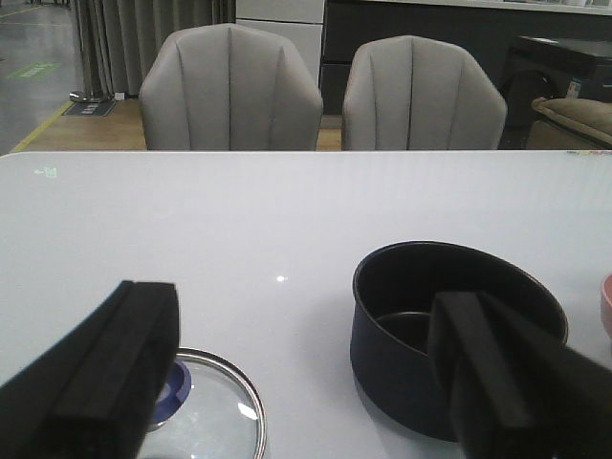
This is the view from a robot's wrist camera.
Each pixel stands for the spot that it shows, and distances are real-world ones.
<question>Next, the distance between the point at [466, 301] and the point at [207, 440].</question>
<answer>about 31.6 centimetres</answer>
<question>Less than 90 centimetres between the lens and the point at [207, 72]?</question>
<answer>no</answer>
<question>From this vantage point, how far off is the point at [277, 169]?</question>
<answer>about 82.3 centimetres</answer>
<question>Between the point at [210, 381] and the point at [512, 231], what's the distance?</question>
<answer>about 48.0 centimetres</answer>
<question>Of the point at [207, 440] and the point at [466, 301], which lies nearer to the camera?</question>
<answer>the point at [466, 301]</answer>
